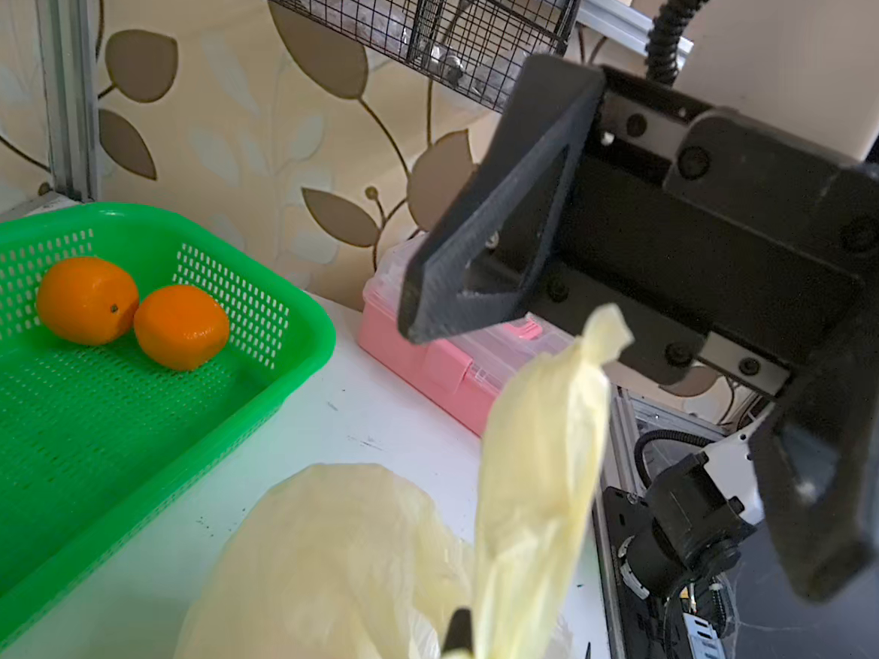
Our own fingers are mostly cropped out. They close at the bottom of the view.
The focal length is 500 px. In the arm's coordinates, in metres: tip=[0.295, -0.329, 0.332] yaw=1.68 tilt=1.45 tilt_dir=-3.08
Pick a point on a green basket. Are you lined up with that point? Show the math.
Green basket: pixel (2, 495)
Going straight down, the gripper lands: below the picture
Error right in the picture ≈ -0.261 m
Error up in the picture ≈ 0.192 m
Picture right, in the arm's axes = (cos(yaw), sin(yaw)) = (cos(1.68), sin(1.68)) = (-0.109, 0.994)
Picture up, in the arm's axes = (-sin(yaw), cos(yaw)) = (-0.994, -0.109)
Move = error right * picture right + error up * picture up = -0.261 * (-0.109, 0.994) + 0.192 * (-0.994, -0.109) = (-0.162, -0.280) m
Target = tip + move = (0.295, -0.329) + (-0.162, -0.280) = (0.133, -0.609) m
Distance to move = sqrt((-0.162)^2 + (-0.280)^2) = 0.323 m
Lined up (within 0.02 m)? 0.323 >= 0.02, so no
